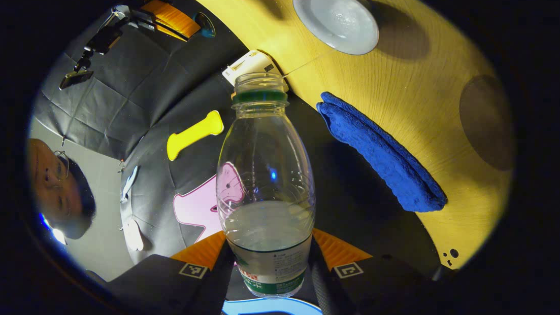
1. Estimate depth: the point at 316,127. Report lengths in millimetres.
It's roughly 479 mm from the lens.
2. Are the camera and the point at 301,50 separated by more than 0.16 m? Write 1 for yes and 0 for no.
1
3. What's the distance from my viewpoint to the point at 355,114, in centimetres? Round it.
It's roughly 27 cm from the lens.
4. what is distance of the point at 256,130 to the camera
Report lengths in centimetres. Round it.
The point at 256,130 sits about 9 cm away.
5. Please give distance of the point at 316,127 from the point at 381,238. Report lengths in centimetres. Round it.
About 40 cm apart.
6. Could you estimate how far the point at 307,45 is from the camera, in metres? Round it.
Roughly 0.22 m.
